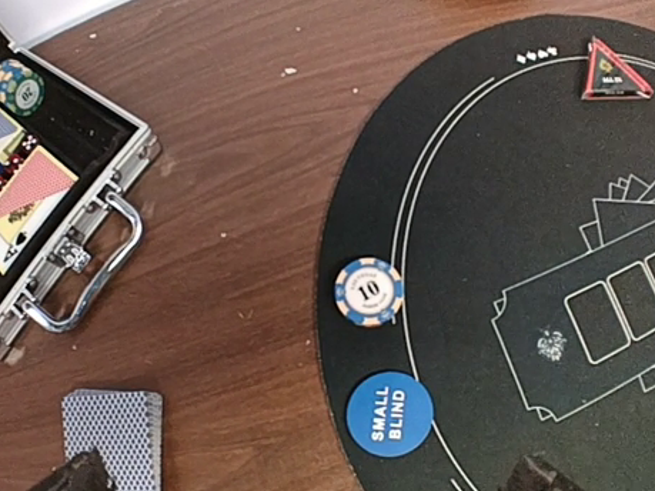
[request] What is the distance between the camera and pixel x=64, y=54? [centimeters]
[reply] 39.5 cm
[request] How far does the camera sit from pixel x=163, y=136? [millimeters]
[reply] 345 mm
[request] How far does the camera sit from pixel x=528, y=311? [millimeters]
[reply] 275 mm
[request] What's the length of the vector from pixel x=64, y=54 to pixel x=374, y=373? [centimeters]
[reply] 40.4 cm
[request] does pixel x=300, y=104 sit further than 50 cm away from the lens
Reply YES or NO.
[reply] NO
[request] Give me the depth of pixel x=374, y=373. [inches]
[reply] 10.6 in
